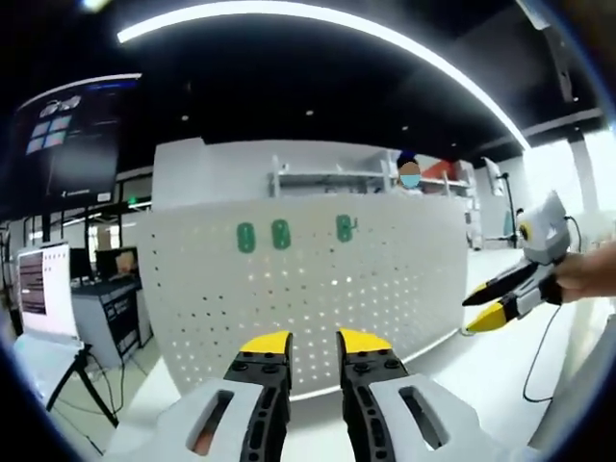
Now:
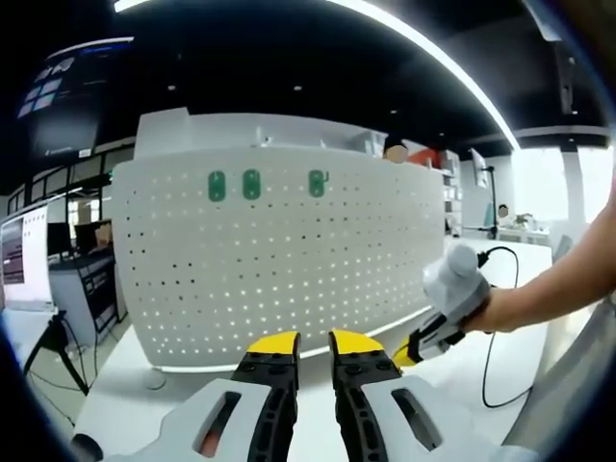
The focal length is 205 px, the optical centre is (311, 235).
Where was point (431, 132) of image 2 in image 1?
[443, 144]
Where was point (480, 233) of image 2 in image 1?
[501, 242]
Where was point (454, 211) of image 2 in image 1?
[473, 221]
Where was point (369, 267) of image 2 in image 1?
[396, 302]
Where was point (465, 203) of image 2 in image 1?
[483, 213]
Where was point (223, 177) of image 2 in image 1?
[252, 228]
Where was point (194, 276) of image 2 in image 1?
[229, 323]
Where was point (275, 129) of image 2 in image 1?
[291, 155]
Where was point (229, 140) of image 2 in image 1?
[246, 168]
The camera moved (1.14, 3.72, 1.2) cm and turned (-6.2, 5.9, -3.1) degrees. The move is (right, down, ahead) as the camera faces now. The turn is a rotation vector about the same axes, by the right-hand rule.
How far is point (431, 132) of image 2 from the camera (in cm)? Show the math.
Match in image 1: (443, 144)
Lens distortion: too large to triangulate
Estimated depth ~ 316.3 cm
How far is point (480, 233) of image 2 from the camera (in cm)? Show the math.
Match in image 1: (501, 242)
Lens distortion: too large to triangulate
Estimated depth ~ 163.3 cm
